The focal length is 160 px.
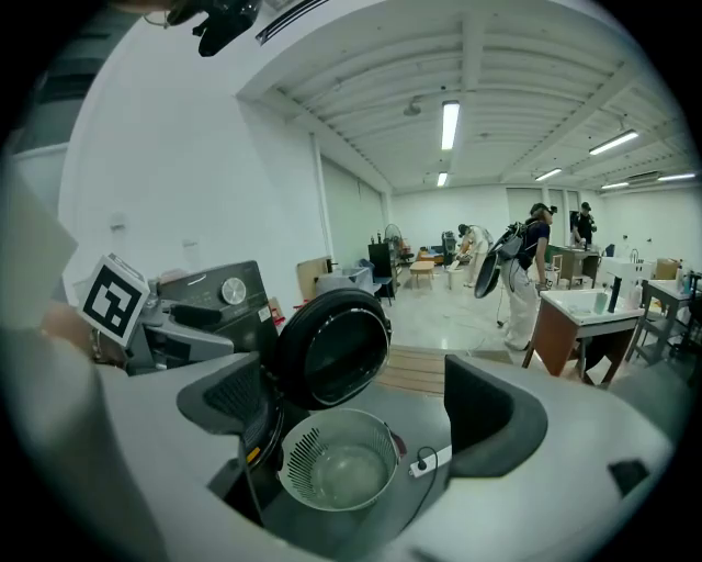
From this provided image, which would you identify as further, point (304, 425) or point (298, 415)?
point (298, 415)

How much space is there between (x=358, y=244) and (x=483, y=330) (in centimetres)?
257.6

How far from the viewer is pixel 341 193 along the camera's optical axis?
2835 mm

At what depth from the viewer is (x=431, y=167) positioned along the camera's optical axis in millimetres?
3506

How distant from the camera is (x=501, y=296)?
2234 millimetres

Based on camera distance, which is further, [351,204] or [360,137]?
[351,204]

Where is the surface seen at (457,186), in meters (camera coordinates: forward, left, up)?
(4.358, -3.381, 2.920)

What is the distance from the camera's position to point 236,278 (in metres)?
0.365

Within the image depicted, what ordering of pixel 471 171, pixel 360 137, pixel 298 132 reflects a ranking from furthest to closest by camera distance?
pixel 471 171
pixel 360 137
pixel 298 132

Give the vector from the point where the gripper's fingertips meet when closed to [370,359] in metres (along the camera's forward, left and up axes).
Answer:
(0.511, -0.080, -0.273)

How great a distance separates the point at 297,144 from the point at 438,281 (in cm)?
377.9

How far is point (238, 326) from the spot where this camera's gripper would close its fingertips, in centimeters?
38.6

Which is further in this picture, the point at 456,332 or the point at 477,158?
the point at 477,158

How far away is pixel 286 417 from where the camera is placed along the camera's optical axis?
474 mm

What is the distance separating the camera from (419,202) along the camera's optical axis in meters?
5.038

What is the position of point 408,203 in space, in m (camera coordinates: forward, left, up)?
(5.196, -1.926, 2.515)

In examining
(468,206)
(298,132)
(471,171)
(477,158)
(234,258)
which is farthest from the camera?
(468,206)

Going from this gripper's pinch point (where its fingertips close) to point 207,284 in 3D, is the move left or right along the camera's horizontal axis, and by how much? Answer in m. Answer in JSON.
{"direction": "left", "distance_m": 0.317}

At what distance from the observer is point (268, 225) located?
1360 millimetres

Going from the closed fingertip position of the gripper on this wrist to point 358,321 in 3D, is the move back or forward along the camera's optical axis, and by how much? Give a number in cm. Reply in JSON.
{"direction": "forward", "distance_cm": 44.7}

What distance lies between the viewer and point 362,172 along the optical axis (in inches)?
135.83

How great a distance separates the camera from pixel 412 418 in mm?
633

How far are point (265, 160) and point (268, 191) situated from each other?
12.58 inches

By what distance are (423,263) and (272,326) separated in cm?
369.1

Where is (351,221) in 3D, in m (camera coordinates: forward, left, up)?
(3.122, 0.006, 1.097)

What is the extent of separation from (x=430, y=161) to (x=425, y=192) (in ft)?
5.764

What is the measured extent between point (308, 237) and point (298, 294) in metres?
0.665
